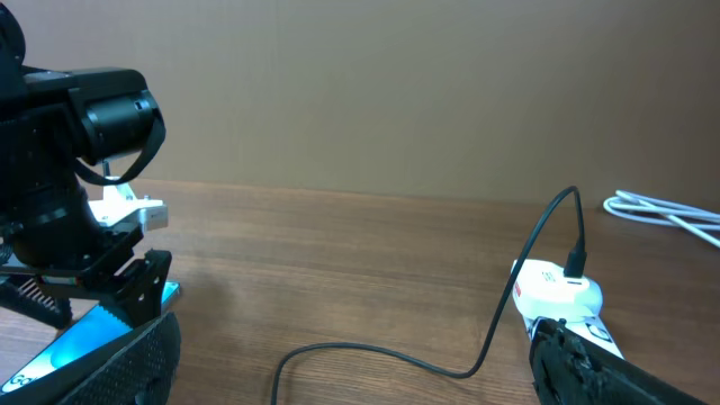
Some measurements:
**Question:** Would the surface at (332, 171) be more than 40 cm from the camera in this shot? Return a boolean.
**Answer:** true

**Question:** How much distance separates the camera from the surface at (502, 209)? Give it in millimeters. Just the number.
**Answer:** 595

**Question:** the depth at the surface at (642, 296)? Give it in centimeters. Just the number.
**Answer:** 40.1

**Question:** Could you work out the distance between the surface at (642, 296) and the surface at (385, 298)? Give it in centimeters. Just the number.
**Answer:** 28.7

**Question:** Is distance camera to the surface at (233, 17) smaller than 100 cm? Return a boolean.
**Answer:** true

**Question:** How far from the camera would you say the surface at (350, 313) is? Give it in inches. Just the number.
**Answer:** 14.7

